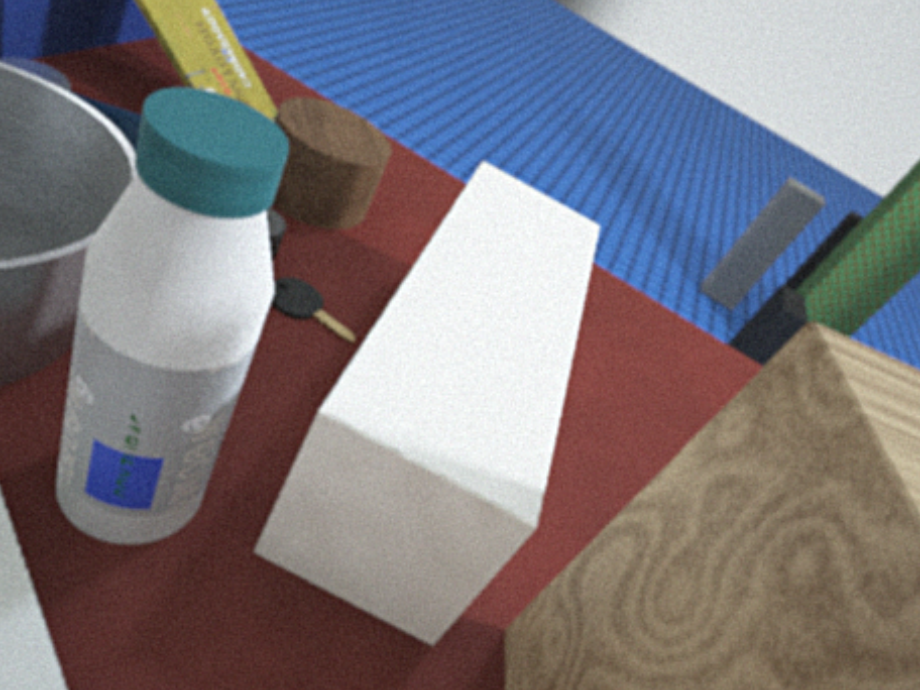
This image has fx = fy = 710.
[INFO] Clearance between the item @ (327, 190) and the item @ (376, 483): 5 cm
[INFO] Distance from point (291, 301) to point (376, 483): 15 cm
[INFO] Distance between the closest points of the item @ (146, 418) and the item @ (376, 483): 2 cm
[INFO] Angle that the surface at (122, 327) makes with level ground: 90°
